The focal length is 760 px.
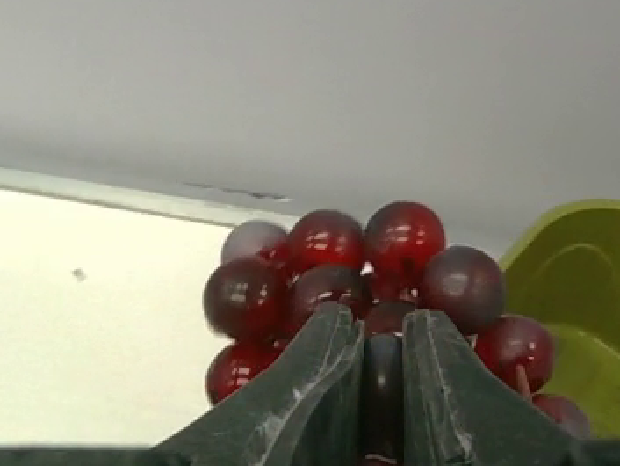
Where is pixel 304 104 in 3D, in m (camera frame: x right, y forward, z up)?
(-0.003, 0.607, 0.102)

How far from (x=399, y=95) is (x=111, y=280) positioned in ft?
0.910

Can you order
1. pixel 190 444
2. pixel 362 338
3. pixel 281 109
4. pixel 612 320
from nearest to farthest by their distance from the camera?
pixel 190 444 < pixel 362 338 < pixel 612 320 < pixel 281 109

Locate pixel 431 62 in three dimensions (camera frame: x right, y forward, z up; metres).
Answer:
(0.090, 0.549, 0.125)

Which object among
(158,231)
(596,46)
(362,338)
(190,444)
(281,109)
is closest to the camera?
(190,444)

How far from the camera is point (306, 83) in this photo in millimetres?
588

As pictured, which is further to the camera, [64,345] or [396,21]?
[64,345]

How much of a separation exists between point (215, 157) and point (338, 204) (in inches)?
4.61

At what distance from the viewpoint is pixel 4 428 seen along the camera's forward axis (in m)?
0.567

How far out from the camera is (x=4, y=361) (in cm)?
59.6

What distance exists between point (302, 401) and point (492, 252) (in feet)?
1.982

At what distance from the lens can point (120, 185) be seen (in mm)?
703

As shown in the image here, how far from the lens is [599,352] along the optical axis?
0.582 metres

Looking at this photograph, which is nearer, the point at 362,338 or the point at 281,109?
the point at 362,338

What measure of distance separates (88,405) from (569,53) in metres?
0.433

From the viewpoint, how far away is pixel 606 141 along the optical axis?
57.5cm

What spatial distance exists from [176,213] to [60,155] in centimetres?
12.2

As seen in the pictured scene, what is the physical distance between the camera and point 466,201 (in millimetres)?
658

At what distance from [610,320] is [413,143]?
21.0 cm

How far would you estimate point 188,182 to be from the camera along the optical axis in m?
0.706

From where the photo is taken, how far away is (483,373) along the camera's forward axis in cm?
10.1

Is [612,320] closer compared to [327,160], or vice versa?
[612,320]

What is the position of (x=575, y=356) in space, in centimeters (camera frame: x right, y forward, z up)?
(21.0, 58.1, -9.7)
